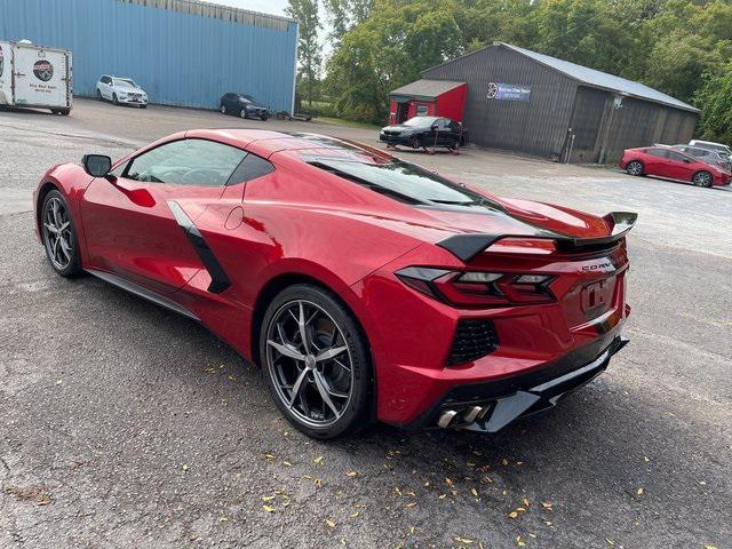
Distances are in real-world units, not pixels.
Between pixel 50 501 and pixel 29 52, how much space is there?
22.1 m

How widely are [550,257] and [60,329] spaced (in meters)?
3.11

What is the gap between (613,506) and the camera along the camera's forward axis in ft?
8.48

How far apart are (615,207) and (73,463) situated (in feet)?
46.1

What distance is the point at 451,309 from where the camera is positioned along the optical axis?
7.62 feet

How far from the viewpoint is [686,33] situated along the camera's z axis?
49.7 metres

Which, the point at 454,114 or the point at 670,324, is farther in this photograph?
the point at 454,114

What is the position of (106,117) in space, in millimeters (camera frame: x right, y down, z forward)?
(-10628, -6452, 23734)

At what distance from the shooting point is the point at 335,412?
273 cm

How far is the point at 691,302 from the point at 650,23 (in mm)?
55432

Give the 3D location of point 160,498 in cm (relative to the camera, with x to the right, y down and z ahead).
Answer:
(-84, 92, 238)

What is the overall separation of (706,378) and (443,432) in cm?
222

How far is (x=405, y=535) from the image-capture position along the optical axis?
90.0 inches

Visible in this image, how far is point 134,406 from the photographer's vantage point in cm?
300

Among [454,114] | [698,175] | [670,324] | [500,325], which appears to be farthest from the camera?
[454,114]

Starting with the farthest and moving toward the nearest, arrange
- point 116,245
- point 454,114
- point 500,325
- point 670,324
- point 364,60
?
point 364,60
point 454,114
point 670,324
point 116,245
point 500,325

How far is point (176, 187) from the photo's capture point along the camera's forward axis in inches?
142

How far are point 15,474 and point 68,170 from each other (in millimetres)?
2819

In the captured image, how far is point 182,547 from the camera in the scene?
2137 mm

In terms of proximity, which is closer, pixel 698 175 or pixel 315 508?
pixel 315 508

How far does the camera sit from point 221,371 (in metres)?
3.46

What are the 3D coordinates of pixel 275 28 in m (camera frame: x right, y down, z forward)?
(-6.32, -17.12, 40.19)

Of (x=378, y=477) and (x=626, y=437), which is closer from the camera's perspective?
(x=378, y=477)
